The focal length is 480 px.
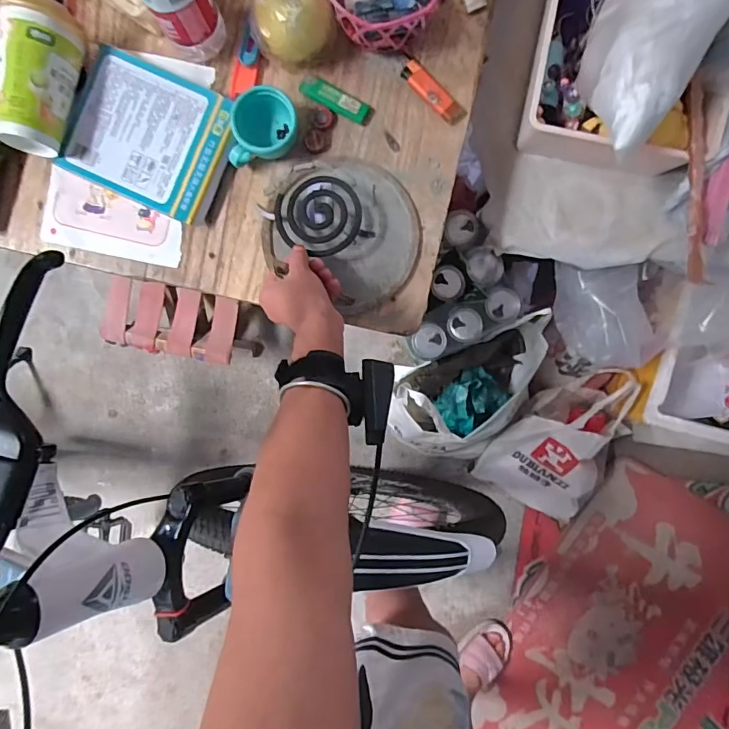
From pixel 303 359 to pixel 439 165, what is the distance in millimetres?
306

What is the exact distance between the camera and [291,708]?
168 mm

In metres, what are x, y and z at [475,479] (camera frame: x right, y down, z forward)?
(0.249, 0.258, 1.072)

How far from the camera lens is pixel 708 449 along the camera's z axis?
1.026 metres

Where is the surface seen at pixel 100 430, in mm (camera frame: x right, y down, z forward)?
(-596, 150, 1077)

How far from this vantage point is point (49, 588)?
1.266 ft

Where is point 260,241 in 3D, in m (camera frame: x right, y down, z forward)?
(-0.119, -0.140, 0.545)

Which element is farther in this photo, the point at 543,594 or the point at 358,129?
the point at 543,594

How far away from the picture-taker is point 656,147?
55.9 cm

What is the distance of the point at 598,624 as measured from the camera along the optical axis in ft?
3.592

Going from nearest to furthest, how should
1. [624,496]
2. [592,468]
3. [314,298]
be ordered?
1. [314,298]
2. [592,468]
3. [624,496]

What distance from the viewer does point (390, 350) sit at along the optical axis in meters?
1.052

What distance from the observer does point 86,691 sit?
1.110m

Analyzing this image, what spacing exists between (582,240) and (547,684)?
1.009 meters

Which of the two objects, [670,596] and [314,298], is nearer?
[314,298]

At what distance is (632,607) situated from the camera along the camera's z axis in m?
1.082

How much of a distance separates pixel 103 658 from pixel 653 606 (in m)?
1.274

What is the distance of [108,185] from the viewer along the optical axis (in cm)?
53.3

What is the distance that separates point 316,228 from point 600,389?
705 mm

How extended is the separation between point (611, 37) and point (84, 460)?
1.195 meters

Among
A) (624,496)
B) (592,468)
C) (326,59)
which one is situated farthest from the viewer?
(624,496)

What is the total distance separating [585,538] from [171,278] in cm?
101.6
